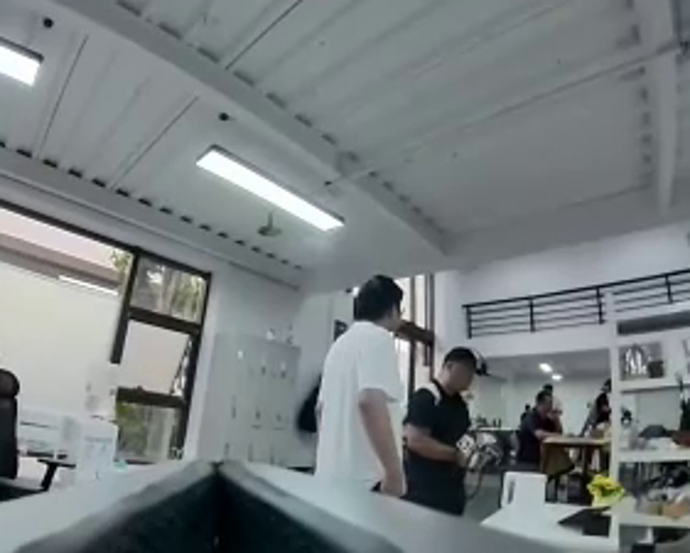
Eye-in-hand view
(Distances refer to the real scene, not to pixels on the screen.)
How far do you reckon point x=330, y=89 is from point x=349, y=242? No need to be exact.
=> 213 cm
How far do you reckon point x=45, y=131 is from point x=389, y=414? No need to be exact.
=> 295 cm
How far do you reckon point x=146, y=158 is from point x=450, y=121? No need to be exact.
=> 223 cm
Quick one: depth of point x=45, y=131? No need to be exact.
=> 206 cm
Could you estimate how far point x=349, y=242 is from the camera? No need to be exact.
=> 406 cm
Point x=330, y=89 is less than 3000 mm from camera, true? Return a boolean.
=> true
